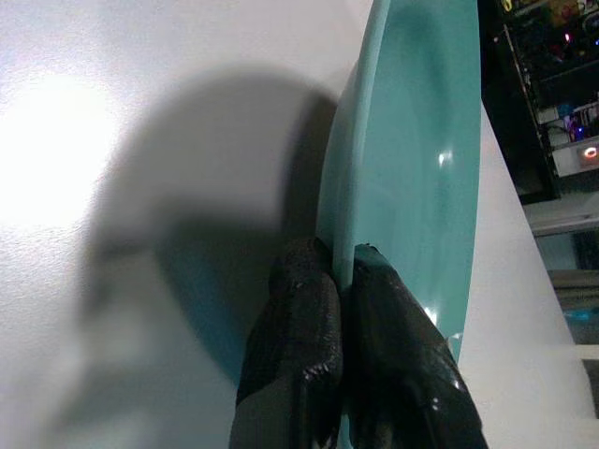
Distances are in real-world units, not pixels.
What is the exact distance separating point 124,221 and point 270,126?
70mm

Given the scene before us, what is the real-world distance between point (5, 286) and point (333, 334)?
2.70 inches

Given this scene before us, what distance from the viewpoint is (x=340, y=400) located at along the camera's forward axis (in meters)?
0.062

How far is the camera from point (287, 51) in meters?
0.167

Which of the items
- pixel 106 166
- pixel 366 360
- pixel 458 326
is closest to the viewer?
pixel 366 360

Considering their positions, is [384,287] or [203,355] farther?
[203,355]

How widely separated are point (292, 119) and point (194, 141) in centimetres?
5.4

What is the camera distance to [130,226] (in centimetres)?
10.0

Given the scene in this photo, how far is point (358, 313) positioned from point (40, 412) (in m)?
0.069

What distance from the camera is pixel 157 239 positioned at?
0.105 m

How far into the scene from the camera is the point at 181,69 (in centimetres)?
12.0

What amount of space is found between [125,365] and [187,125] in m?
0.070

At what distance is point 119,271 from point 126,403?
3.2cm

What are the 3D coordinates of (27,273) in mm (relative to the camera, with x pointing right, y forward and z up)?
(-59, 81, -11)

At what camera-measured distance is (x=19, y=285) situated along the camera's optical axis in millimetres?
80

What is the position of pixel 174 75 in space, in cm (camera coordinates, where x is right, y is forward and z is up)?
(-4.0, 11.7, 4.6)

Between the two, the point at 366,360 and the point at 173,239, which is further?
the point at 173,239

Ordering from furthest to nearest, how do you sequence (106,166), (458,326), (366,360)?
1. (458,326)
2. (106,166)
3. (366,360)

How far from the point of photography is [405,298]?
7.2 centimetres

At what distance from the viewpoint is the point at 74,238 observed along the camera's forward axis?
0.089 meters

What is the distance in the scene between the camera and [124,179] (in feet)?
0.328

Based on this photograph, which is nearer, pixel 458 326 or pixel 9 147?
pixel 9 147

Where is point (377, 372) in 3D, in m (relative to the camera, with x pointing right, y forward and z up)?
(0.012, 0.062, -0.024)
